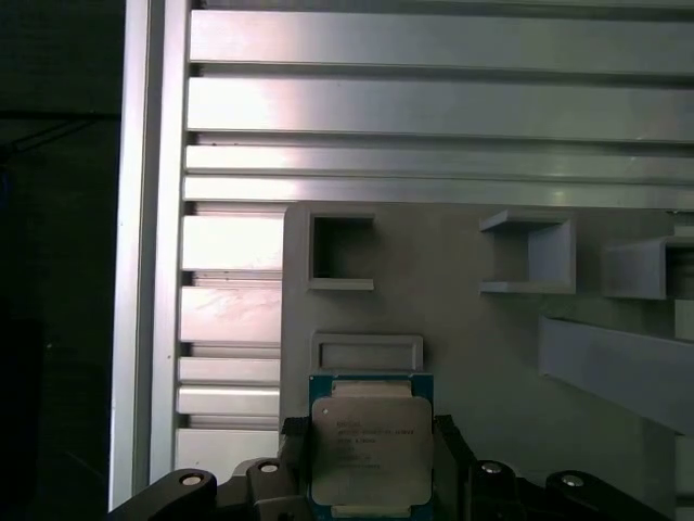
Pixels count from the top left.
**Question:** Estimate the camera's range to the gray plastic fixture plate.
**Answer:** About 0.236 metres

